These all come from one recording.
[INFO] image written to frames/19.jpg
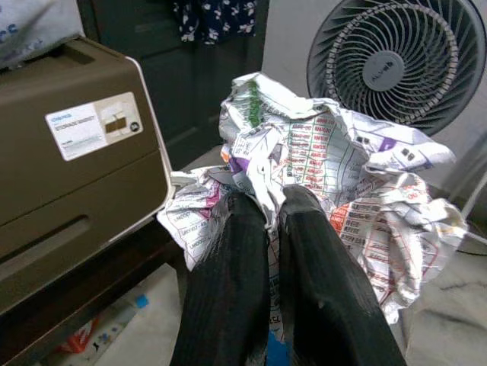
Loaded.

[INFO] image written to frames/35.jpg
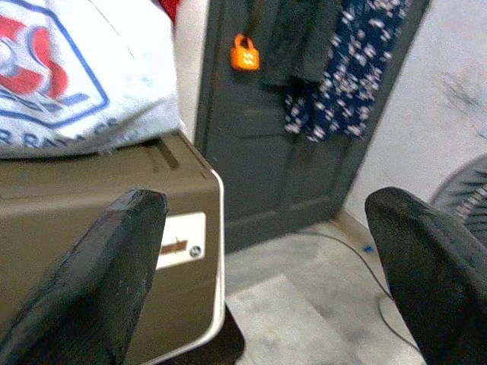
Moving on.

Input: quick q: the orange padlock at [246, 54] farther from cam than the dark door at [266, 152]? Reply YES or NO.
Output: NO
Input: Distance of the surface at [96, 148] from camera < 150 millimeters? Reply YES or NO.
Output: NO
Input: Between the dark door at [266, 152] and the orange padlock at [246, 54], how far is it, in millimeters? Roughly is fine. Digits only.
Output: 336
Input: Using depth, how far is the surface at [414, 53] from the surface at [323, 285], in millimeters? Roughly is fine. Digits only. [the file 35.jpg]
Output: 899
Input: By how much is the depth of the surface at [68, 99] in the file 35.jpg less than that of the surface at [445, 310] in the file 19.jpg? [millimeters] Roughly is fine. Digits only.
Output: 620
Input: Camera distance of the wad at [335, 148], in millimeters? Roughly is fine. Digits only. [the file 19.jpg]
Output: 108
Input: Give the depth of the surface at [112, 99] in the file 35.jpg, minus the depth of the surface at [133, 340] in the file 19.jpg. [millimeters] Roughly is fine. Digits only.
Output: -492
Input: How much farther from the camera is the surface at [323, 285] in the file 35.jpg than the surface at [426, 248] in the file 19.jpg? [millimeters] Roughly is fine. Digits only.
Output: 1004
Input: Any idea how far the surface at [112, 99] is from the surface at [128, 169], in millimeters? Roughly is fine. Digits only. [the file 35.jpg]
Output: 71
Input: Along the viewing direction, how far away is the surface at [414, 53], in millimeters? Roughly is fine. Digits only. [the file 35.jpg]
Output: 1103
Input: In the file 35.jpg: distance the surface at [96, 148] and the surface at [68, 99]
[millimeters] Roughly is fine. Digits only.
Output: 63
